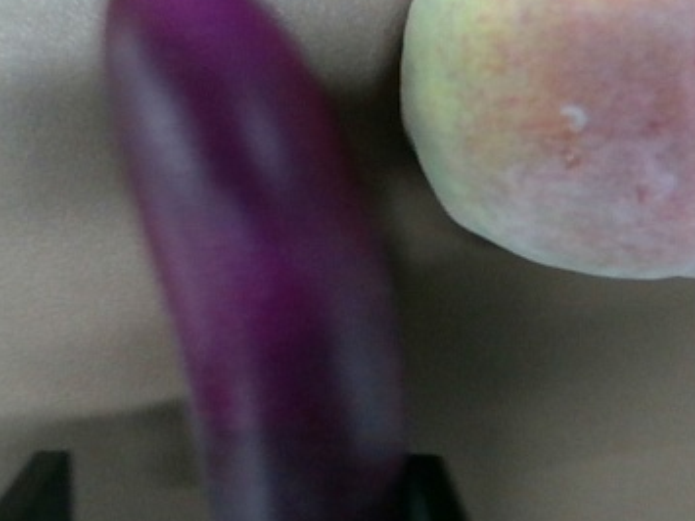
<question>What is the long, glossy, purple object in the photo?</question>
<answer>An eggplant.</answer>
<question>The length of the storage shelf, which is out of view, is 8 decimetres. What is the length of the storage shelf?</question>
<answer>8 decimetres.</answer>
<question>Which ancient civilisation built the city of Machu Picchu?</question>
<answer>Machu Picchu was built by the Inca civilisation.</answer>
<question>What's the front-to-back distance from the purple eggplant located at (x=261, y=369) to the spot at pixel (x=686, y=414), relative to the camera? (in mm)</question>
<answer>62</answer>
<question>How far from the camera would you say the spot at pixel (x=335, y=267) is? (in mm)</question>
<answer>123</answer>
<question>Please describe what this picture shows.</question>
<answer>The picture shows a close view of a shiny purple eggplant beside a round, pinkish-yellow fruit on a greyish-beige surface, with dark gripper tips at the lower edge.</answer>
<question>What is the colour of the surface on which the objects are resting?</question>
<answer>The surface is a greyish beige.</answer>
